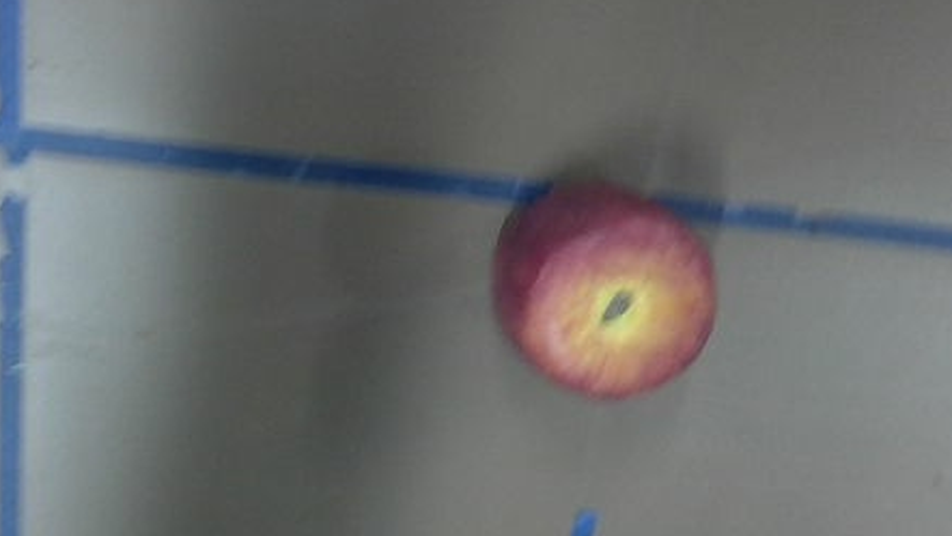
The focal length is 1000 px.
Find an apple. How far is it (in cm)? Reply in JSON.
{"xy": [604, 287], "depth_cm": 37.8}
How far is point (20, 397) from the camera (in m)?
0.469
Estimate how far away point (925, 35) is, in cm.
41.9
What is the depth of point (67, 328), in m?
0.462
